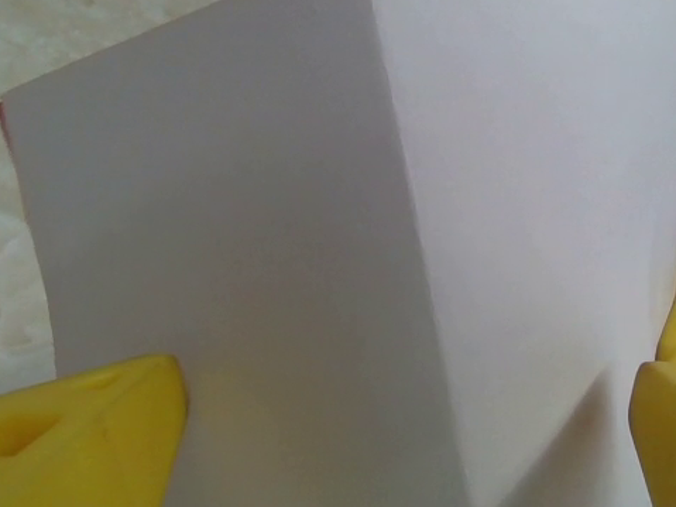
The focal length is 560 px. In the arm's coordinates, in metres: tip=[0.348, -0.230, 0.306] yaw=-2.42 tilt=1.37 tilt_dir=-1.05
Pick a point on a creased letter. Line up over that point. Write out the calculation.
Creased letter: pixel (387, 195)
Spot straight below the gripper: (408, 386)
Offset right in the picture ≈ -0.027 m
Offset up in the picture ≈ 0.008 m
Picture right, in the arm's axes = (cos(yaw), sin(yaw)) = (cos(-2.42), sin(-2.42)) = (-0.751, -0.661)
Picture up, in the arm's axes = (-sin(yaw), cos(yaw)) = (0.661, -0.751)
Move = offset right * picture right + offset up * picture up = -0.027 * (-0.751, -0.661) + 0.008 * (0.661, -0.751) = (0.026, 0.012) m
New position = tip + move = (0.348, -0.230) + (0.026, 0.012) = (0.374, -0.218) m
Length of the move = sqrt(0.026^2 + 0.012^2) = 0.029 m
Lined up to begin with (within 0.02 m)? 0.029 >= 0.02, so no
